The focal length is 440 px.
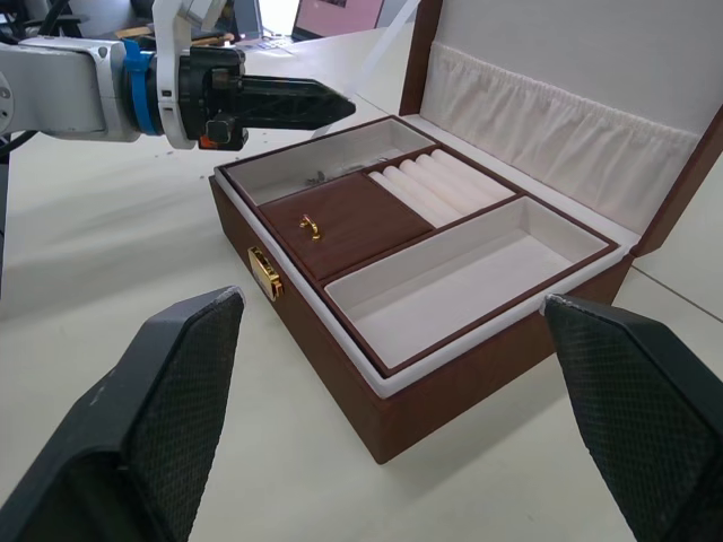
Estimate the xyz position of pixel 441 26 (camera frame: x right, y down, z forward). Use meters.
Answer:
(0.066, -0.197, 0.355)

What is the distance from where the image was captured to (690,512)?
0.062 meters

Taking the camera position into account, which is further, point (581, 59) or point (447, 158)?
point (447, 158)

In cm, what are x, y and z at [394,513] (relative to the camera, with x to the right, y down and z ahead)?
(1.5, 10.5, 19.1)

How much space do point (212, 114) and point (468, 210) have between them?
17.1 cm

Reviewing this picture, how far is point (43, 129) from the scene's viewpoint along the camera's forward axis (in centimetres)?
27.0

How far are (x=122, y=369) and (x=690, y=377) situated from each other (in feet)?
0.276

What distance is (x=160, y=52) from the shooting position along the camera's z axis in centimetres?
25.8

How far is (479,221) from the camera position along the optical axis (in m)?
0.265

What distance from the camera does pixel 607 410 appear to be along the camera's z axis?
0.261ft

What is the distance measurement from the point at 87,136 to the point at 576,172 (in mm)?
313

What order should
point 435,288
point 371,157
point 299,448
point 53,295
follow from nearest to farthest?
point 299,448 < point 435,288 < point 53,295 < point 371,157

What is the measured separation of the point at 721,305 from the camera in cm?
28.0

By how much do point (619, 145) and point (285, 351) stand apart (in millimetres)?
231

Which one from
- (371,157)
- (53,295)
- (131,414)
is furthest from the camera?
(371,157)

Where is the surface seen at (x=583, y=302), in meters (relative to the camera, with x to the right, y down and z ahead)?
(0.048, 0.007, 0.095)

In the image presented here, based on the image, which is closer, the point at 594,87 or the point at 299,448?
the point at 299,448

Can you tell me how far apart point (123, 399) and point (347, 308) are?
0.176 m

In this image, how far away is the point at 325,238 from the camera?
0.818 feet

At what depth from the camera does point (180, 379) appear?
0.068 metres

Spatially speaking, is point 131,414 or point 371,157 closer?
point 131,414

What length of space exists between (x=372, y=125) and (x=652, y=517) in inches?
13.32

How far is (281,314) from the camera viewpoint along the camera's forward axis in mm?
272
